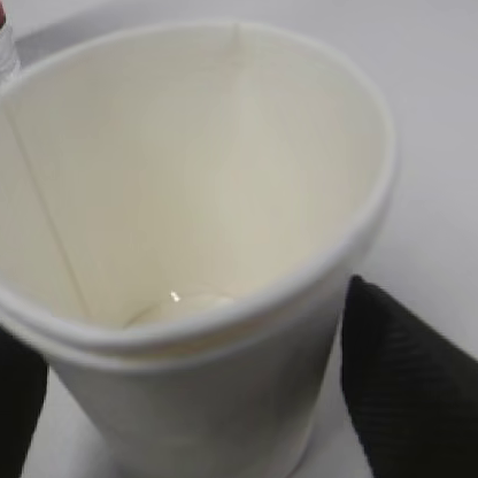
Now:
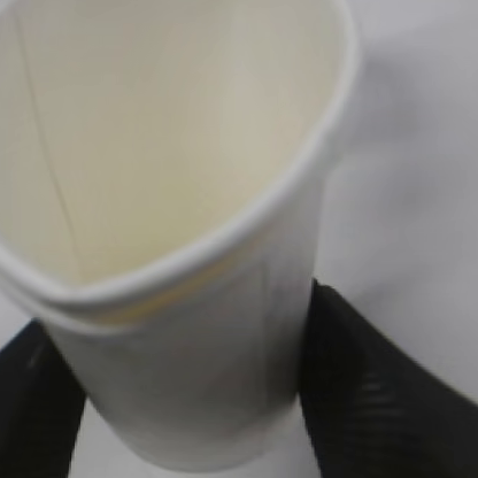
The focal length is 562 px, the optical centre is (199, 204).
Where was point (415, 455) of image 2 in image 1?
on the gripper
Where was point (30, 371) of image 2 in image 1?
on the gripper
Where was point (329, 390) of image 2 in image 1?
on the gripper
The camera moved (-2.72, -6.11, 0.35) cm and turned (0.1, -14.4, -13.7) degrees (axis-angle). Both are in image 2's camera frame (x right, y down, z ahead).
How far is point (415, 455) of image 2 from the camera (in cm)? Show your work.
In image 1: it moves with the camera, so can't triangulate
Estimated depth ~ 6.6 cm
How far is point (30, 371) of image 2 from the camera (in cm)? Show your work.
In image 1: it moves with the camera, so can't triangulate
Estimated depth ~ 8.5 cm
